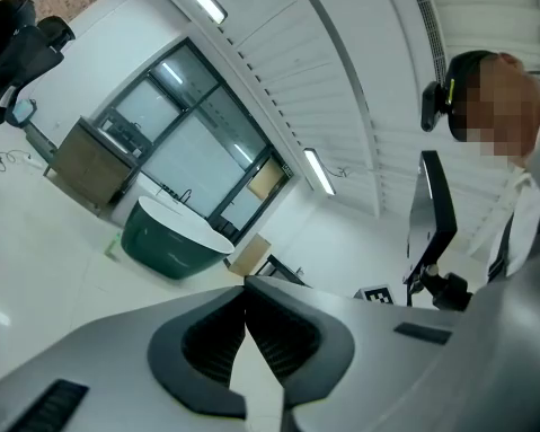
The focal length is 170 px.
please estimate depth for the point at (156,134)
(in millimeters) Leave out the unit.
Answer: 1982
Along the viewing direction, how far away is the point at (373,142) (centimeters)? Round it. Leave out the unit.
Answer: 194
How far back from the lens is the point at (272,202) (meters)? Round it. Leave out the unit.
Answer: 3.76
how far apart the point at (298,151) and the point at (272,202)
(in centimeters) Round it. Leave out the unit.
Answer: 122
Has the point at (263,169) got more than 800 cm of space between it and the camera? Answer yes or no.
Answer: no
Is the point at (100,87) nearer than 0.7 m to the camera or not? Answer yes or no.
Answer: no
